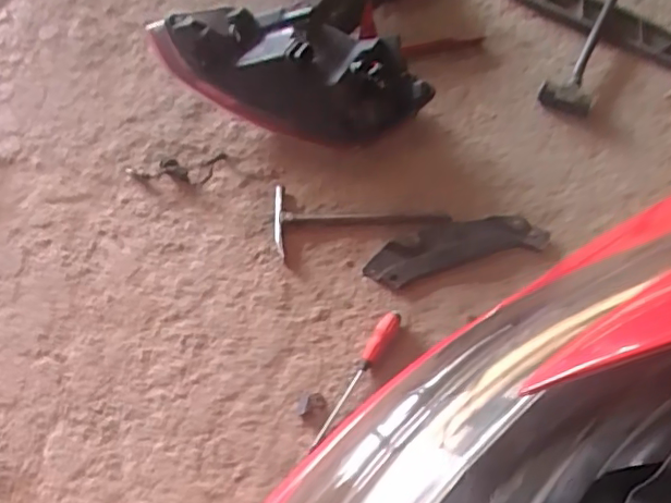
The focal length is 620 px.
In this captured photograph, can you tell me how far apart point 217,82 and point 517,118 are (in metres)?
0.624

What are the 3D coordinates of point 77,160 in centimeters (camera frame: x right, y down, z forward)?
(-52.2, -18.5, 127.7)

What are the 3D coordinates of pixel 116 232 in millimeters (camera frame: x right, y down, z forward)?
(-420, -37, 1203)

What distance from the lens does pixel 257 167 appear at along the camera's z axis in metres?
1.267

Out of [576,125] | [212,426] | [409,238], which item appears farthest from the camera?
[576,125]

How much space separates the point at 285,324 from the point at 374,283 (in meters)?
0.174

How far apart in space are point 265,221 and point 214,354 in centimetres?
27.2

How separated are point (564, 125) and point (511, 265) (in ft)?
1.202

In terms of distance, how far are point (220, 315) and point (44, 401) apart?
0.315 m

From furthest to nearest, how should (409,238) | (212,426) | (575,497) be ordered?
(409,238) → (212,426) → (575,497)

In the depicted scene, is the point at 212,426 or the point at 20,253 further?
the point at 20,253

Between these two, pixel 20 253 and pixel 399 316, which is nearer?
pixel 399 316

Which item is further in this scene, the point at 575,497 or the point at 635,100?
the point at 635,100

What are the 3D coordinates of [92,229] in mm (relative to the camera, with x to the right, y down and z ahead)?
(-471, -43, 1219)

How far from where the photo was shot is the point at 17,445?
3.325 ft

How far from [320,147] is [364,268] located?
0.991 ft

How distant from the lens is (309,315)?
1.097 metres

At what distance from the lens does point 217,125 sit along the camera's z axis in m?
1.323

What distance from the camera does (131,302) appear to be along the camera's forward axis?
112.0 cm

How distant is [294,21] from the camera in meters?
1.186

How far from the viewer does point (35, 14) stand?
1442mm

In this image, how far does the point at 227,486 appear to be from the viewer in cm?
96.7

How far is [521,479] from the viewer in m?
0.248
